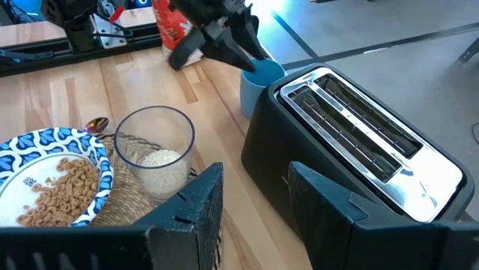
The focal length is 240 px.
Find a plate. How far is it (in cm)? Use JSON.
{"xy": [32, 153], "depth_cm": 36.7}
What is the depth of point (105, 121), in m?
0.429
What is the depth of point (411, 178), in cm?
23.3
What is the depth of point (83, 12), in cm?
46.8
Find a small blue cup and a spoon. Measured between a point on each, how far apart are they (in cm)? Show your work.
Small blue cup: pixel (270, 72), depth: about 45.2 cm
Spoon: pixel (95, 127), depth: about 41.9 cm
Gap across the image: about 32.3 cm
Depth gap = 45.2 - 41.9 = 3.3 cm
Straight-line distance = sqrt(gap across the image^2 + depth gap^2) = sqrt(32.3^2 + 3.3^2) = 32.5 cm
